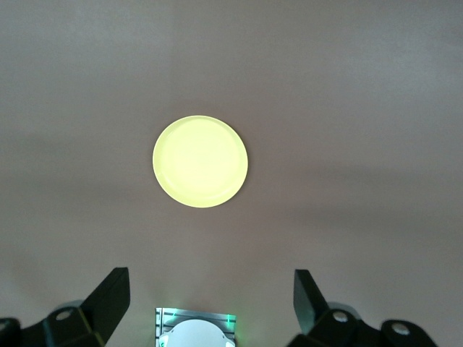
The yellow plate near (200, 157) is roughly 19 centimeters across.
